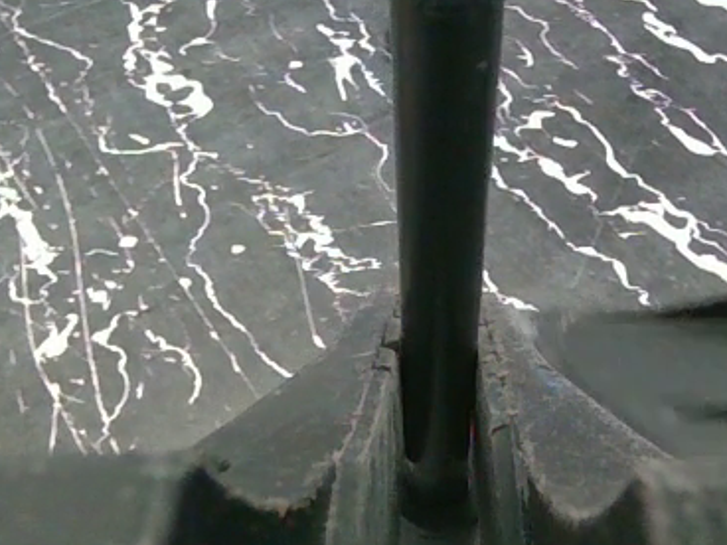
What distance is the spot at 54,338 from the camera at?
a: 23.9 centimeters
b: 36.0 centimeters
b
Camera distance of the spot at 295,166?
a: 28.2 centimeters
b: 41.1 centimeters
b
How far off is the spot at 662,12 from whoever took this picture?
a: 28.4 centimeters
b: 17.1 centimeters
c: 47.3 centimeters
c
